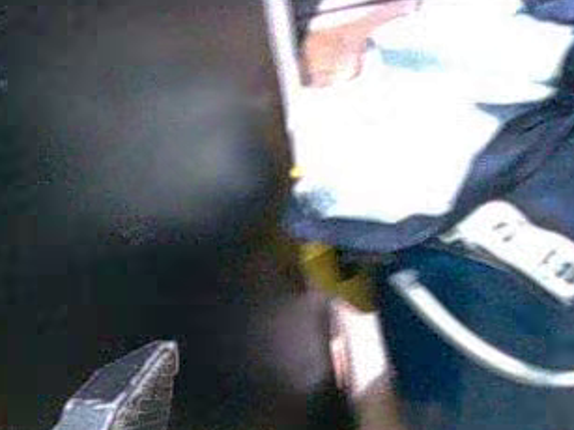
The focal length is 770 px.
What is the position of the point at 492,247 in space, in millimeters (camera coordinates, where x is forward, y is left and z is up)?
(508, -137, -23)

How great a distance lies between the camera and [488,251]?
0.509 meters

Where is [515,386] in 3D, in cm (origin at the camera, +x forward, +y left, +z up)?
(60.9, -18.5, -13.9)

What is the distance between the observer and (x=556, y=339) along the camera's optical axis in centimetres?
55.0

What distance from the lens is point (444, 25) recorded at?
1.973 ft

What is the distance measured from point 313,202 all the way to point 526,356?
0.197m

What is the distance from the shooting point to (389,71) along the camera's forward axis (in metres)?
0.597

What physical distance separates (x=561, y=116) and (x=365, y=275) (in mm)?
205

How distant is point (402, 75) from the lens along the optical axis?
0.591m

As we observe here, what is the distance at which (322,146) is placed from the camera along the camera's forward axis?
605mm

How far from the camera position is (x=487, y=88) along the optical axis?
0.564m

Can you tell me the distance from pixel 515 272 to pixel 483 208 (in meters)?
0.052

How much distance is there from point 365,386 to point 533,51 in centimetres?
40.2

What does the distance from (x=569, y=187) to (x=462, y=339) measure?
0.131 m

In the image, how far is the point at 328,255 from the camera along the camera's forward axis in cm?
67.8

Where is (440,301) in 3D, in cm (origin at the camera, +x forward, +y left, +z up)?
(55.4, -11.2, -6.4)

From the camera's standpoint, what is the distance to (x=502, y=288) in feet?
1.720
